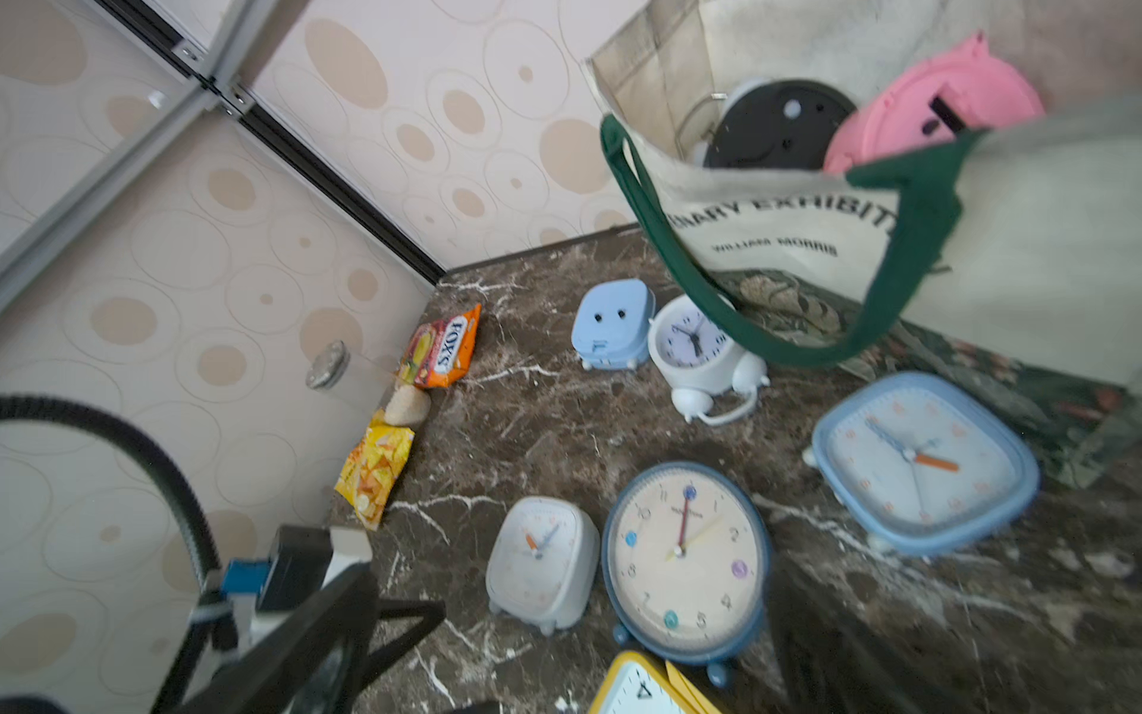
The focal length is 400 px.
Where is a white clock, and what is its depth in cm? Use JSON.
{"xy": [703, 363], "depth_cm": 35.9}
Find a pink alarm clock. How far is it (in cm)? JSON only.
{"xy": [961, 90], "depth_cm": 22.8}
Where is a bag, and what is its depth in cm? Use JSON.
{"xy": [953, 261], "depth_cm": 17.7}
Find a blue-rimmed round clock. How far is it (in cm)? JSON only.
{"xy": [687, 554], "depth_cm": 29.2}
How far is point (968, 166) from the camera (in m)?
0.141
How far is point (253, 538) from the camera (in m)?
0.613
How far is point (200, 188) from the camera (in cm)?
57.3
